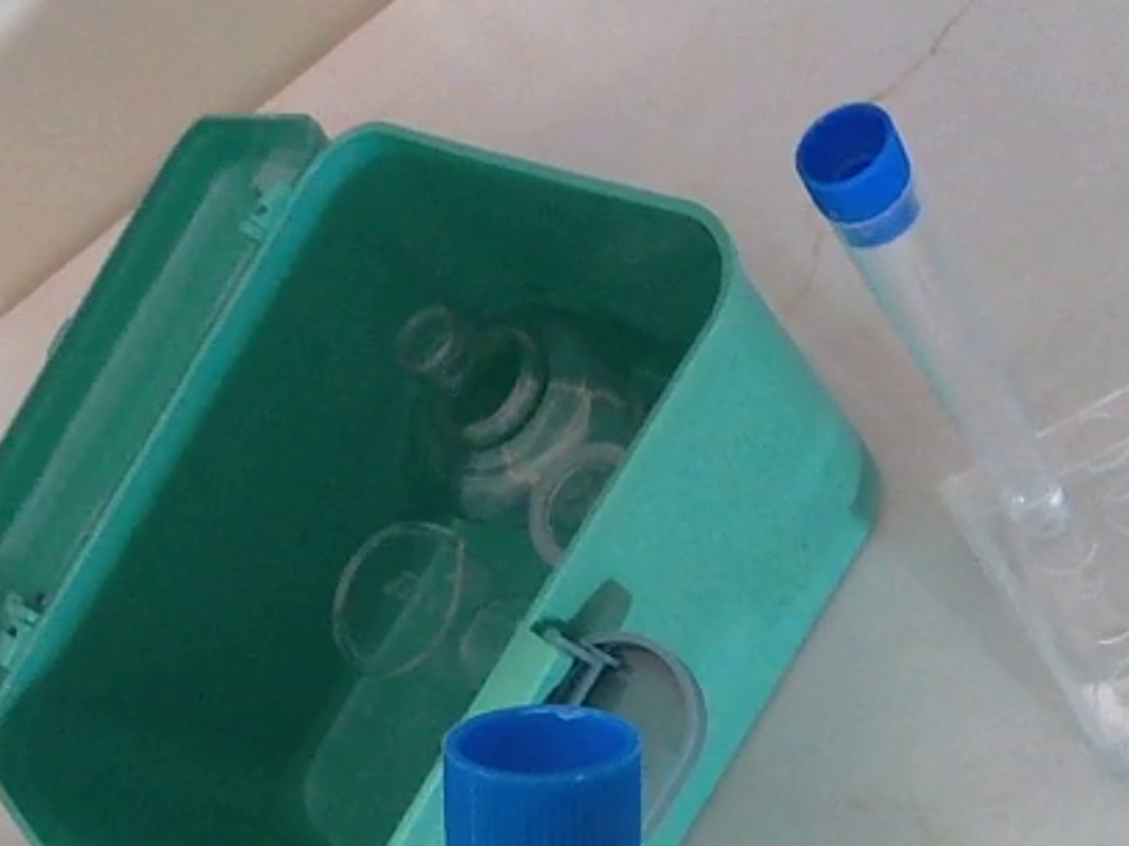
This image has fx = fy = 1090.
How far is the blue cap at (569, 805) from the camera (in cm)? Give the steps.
Physical size ≈ 1.4 cm
Endpoints: (445, 805), (639, 805)
Size in the image = 639 − 445 = 194 px
Depth = focal length × physical size / size in the image = 1090 × 1.4 / 194 = 7.9 cm
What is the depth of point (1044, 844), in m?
0.266
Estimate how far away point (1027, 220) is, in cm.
32.1
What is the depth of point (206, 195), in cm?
44.4
